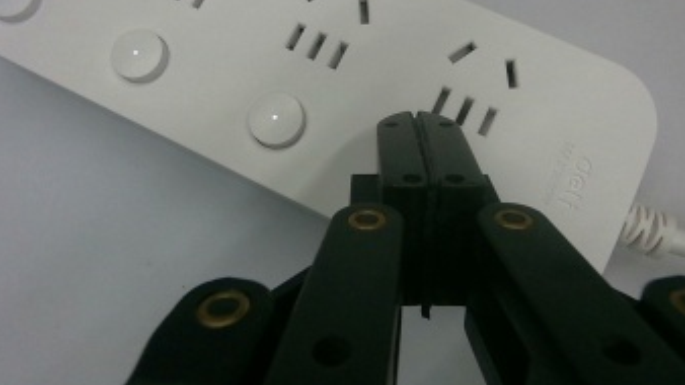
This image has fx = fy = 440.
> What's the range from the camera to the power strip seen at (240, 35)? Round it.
about 12 cm
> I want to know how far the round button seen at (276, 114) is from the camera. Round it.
about 11 cm
